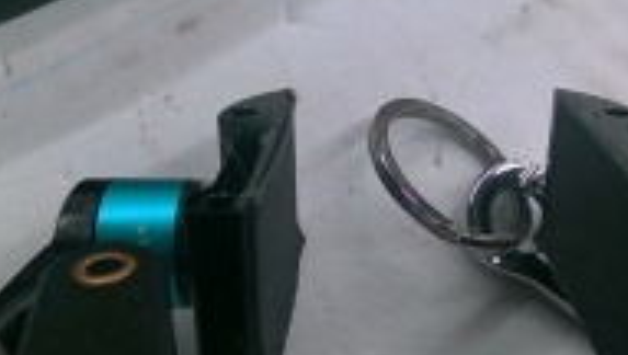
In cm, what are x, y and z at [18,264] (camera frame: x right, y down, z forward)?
(-4.0, 1.2, 10.0)

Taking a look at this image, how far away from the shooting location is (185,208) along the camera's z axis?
0.239 feet

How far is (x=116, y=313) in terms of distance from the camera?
0.210 ft

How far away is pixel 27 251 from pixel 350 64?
6.0 centimetres

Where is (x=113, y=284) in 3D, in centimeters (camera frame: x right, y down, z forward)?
(-1.8, 1.0, 6.8)

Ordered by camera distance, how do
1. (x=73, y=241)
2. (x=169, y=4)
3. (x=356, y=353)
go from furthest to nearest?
1. (x=169, y=4)
2. (x=356, y=353)
3. (x=73, y=241)

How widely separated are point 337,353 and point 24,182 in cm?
5.1

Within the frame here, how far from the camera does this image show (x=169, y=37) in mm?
122

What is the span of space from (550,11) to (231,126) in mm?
86

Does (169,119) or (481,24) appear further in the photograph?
(481,24)

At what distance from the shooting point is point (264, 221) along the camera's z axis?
0.076 m

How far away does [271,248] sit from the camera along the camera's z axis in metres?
0.079

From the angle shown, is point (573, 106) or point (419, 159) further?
point (419, 159)

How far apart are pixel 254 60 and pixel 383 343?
52 mm

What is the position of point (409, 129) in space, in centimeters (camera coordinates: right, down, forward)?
(1.7, -0.8, 12.2)

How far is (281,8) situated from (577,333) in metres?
0.075

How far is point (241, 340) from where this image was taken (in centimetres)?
7.5

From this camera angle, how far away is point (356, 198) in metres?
0.114

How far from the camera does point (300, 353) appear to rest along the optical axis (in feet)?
0.333

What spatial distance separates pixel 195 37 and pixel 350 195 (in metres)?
0.038

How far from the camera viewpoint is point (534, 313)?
111 mm

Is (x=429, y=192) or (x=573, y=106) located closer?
(x=573, y=106)

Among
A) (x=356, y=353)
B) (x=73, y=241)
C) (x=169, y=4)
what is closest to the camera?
(x=73, y=241)
